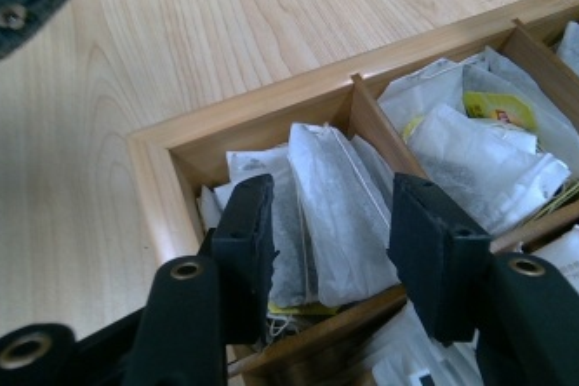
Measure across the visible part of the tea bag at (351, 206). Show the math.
Physical span ≈ 2.6 cm
Endpoints: (305, 217), (383, 200)
Span in pixels = √((383 − 305)² + (217 − 200)²) = 80 px
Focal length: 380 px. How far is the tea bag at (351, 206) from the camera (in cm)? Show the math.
Depth = focal length × physical span / span in pixels = 380 × 2.6 / 80 = 12.3 cm
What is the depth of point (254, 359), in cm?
7.9
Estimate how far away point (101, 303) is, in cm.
16.8
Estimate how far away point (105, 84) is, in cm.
23.0
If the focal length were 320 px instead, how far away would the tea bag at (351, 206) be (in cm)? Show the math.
Depth = focal length × physical span / span in pixels = 320 × 2.6 / 80 = 10.4 cm
